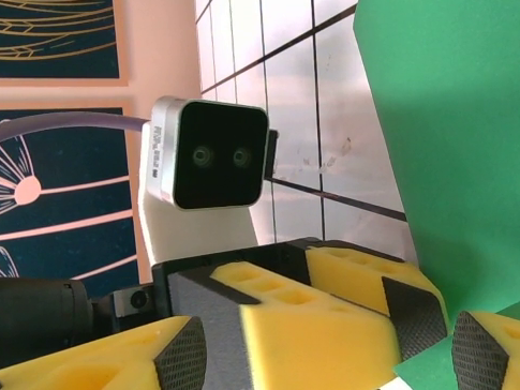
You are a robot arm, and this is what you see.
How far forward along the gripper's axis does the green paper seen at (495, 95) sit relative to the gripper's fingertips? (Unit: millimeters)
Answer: around 65 millimetres
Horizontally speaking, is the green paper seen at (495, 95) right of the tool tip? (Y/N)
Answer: Y
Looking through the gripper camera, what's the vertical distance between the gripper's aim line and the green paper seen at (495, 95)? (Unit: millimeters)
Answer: up by 36 millimetres
